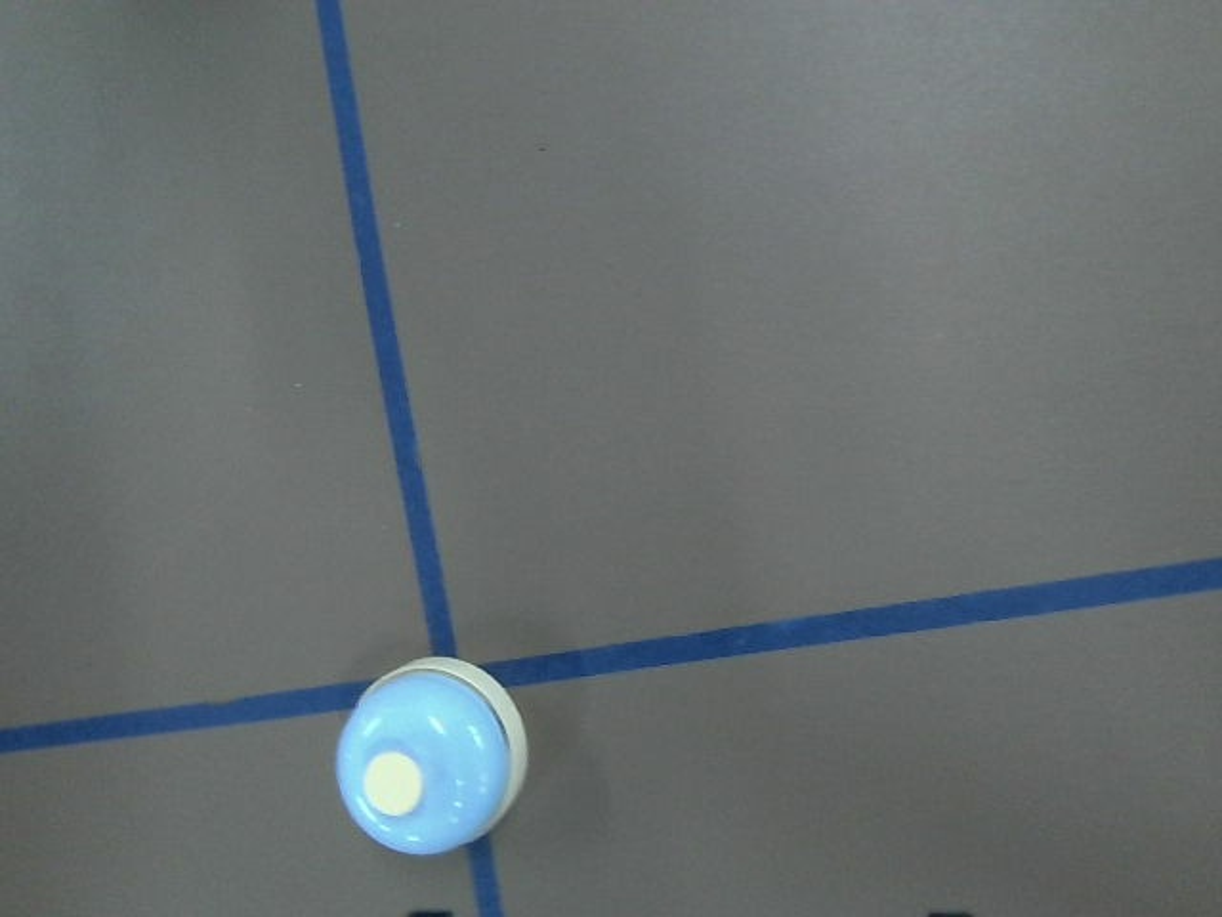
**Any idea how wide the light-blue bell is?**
About 63 mm.

